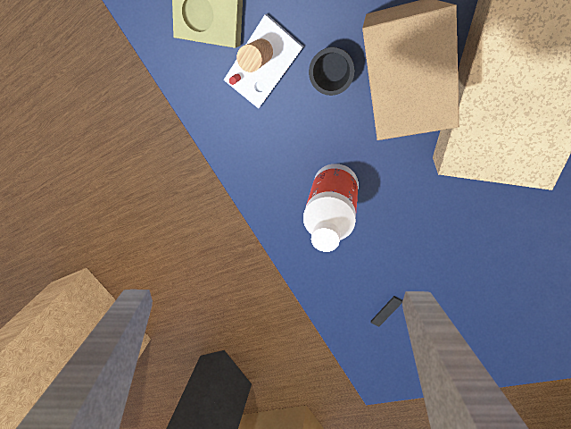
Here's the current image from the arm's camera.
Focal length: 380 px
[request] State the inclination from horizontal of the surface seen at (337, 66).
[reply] 0°
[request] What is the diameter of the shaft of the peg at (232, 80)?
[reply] 0.009 meters
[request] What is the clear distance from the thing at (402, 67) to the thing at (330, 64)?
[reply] 0.018 meters
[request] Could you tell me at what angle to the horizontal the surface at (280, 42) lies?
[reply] 0°
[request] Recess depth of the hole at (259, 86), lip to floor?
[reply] 0.006 meters
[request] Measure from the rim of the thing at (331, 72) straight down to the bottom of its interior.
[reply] 0.028 meters
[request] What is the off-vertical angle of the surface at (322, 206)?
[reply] 33°
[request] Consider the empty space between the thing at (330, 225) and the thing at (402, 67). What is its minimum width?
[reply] 0.097 meters
